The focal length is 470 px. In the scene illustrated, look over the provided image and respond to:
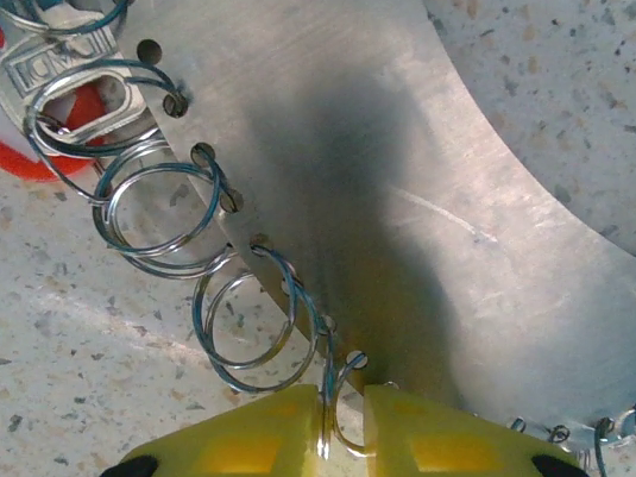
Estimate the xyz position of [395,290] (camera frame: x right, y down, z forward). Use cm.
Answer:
(1.5, 1.0, 9.1)

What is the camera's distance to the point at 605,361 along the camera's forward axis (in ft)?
0.308

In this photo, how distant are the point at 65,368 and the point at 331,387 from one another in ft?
0.181

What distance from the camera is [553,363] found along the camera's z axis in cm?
9.4

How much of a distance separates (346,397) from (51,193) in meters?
0.072

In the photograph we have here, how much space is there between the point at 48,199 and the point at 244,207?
0.123ft

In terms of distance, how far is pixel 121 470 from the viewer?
0.206ft

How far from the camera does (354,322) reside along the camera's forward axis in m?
0.093

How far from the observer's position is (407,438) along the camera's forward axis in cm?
6.9

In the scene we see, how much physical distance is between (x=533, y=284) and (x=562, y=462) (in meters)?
0.037

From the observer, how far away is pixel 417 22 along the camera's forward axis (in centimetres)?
8.2

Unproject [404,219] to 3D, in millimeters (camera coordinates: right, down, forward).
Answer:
(17, -4, 88)

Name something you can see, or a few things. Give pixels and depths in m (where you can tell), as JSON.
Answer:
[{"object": "red-headed key", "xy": [6, 159], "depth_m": 0.084}, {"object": "keyring", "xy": [302, 282]}]

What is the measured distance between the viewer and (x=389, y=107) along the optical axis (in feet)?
0.276

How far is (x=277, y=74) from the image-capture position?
84mm
